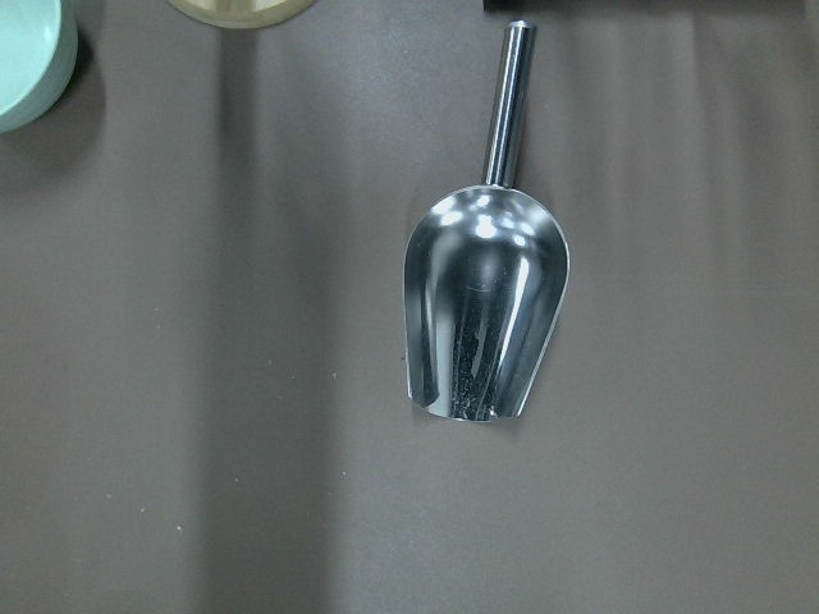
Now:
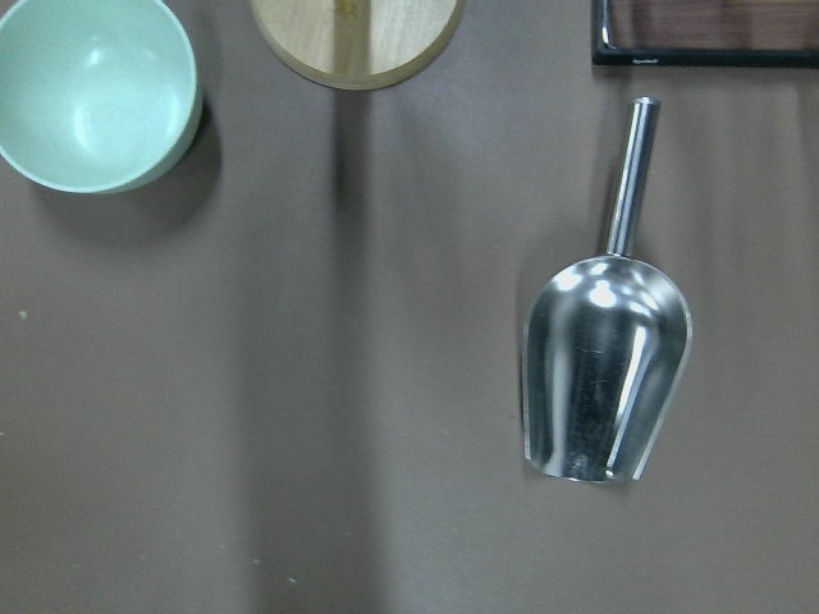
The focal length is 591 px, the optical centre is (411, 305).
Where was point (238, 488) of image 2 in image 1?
[124, 435]
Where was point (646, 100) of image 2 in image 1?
[522, 23]
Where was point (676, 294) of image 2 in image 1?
[553, 223]
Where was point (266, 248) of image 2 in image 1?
[151, 192]
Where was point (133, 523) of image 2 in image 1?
[20, 473]
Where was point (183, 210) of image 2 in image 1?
[67, 154]
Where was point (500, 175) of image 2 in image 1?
[389, 113]
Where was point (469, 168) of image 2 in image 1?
[356, 106]
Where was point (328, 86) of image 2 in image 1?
[213, 25]
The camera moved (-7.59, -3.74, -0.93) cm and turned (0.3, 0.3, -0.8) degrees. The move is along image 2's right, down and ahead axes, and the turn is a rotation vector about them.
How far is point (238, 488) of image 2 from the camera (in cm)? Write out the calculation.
In image 1: (124, 435)
Lens distortion: small
With the camera's turn undone = (124, 435) rotated by (-0.3, -0.3, 0.8) degrees = (118, 435)
Parallax in x = 118 - 238 = -120 px
Pixels from centre = 118 - 411 = -293 px
Depth = (focal length · move right - pixels from centre · move ahead) / parallax = (591 · (-7.59) - (-293) · (-0.93)) / (-120) = (-4485.69 - 272.49) / (-120) = -4758.18 / (-120) = 39.7 cm
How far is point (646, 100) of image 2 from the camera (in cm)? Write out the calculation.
In image 1: (522, 23)
Lens distortion: small
With the camera's turn undone = (522, 23) rotated by (-0.3, -0.3, 0.8) degrees = (522, 29)
Parallax in x = 522 - 646 = -124 px
Pixels from centre = 522 - 411 = 111 px
Depth = (focal length · move right - pixels from centre · move ahead) / parallax = (591 · (-7.59) - 111 · (-0.93)) / (-124) = (-4485.69 - (-103.23)) / (-124) = -4382.46 / (-124) = 35.3 cm
